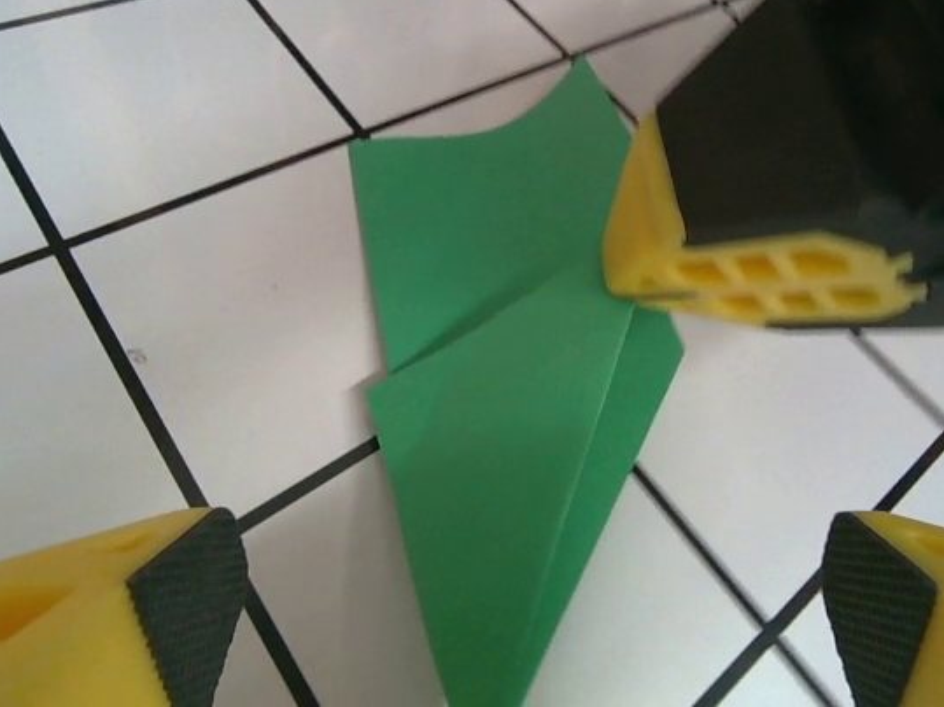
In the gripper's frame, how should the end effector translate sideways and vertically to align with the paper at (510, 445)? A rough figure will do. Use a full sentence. The alignment correction needed for the paper at (510, 445) in the gripper's own frame is 1 cm left and 5 cm down.
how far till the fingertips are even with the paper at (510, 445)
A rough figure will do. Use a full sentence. In the pointing direction, the distance still to close between the jaws and the paper at (510, 445) is 8 cm.
